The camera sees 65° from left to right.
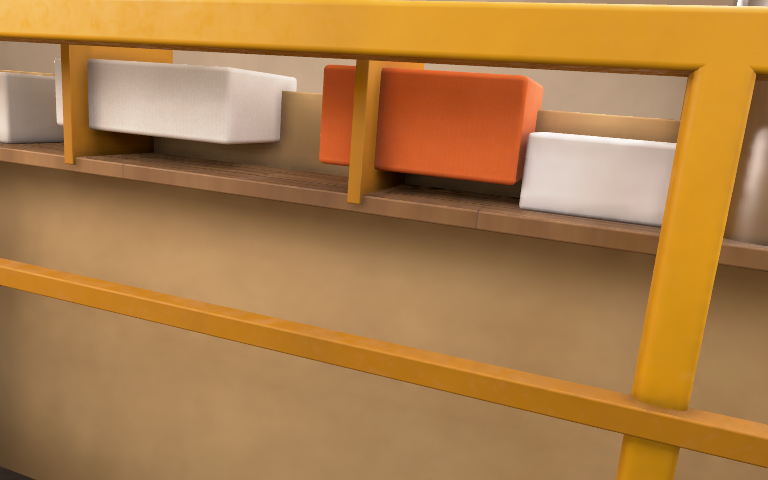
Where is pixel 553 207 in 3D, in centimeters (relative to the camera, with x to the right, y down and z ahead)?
(34.6, -6.6, 122.0)

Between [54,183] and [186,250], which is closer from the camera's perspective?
[186,250]

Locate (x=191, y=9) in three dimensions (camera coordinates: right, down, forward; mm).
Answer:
(-359, -430, 1116)

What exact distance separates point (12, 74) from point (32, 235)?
0.598m

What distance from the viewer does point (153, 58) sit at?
1.744 metres

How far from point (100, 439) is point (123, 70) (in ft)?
4.340

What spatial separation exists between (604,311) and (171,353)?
131.7 cm

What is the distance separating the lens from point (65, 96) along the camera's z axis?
1.505 m

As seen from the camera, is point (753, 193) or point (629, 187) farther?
point (629, 187)

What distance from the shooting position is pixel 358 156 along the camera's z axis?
125.4cm

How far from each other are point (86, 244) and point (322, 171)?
90.4cm

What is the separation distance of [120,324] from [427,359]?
132.1cm

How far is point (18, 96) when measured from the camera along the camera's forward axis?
170.6 cm

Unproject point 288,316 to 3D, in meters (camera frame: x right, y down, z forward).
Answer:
(-0.277, 0.222, 1.735)

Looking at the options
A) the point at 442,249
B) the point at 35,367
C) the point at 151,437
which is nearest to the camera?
the point at 442,249

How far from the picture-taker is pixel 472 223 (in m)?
1.203

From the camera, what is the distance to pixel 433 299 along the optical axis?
156.7cm

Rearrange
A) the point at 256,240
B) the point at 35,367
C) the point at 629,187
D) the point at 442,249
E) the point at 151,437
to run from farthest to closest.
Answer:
the point at 35,367, the point at 151,437, the point at 256,240, the point at 442,249, the point at 629,187

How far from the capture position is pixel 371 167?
1.307m

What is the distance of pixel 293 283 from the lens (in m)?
1.710

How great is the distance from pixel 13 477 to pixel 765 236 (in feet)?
10.166

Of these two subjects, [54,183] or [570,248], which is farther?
[54,183]

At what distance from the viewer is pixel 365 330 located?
1.654 meters
